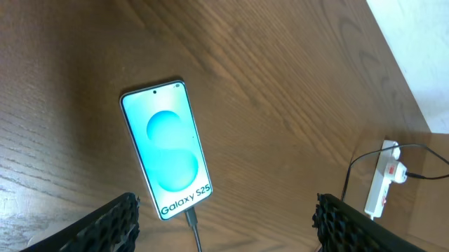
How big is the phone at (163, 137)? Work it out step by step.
Actual size ≈ 14.3 cm
Edges: (150, 88), (184, 210)
Apparent size = √((184 − 150)² + (210 − 88)²) = 127 px
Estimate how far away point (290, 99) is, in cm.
36.9
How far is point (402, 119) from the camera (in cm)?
69.2
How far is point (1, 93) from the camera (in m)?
0.170
